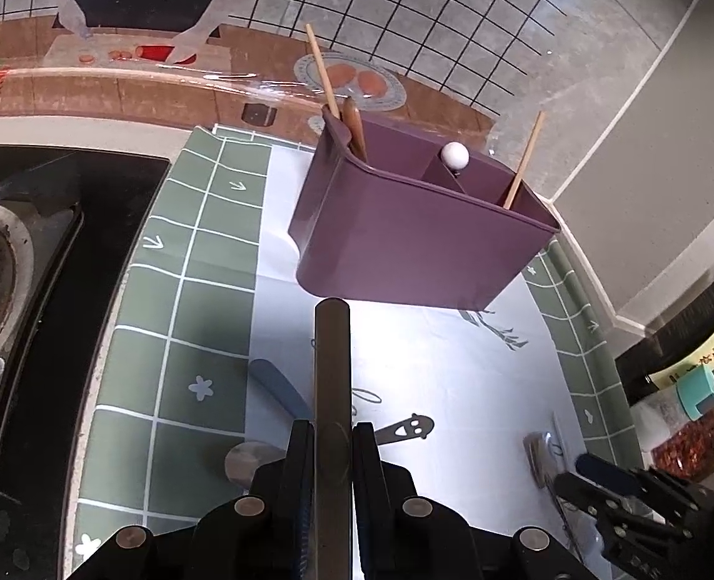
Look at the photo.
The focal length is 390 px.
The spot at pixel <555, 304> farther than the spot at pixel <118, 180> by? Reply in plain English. Something like 15.4 cm.
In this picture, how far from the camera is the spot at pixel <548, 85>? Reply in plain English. 35.6 cm from the camera.
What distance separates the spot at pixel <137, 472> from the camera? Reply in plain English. 14.5 cm from the camera.
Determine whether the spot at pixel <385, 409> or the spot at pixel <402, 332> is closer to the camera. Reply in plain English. The spot at pixel <385, 409>, I think.
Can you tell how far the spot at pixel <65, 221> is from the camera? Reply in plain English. Roughly 20.3 cm.
